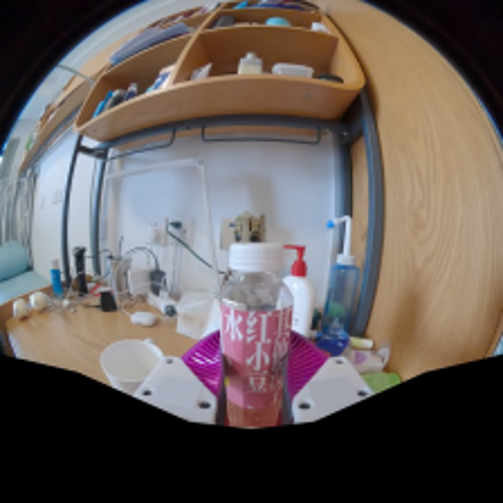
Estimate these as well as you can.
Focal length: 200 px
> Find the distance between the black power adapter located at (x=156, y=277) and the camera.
Depth: 18.9 in.
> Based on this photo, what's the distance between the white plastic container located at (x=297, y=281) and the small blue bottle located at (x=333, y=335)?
approx 5.6 in
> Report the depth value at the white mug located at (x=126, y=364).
6.5 in or so.
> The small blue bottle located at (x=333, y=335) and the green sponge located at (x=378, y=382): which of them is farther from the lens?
The small blue bottle is farther.
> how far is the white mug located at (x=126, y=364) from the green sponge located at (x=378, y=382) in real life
Around 13.7 in.
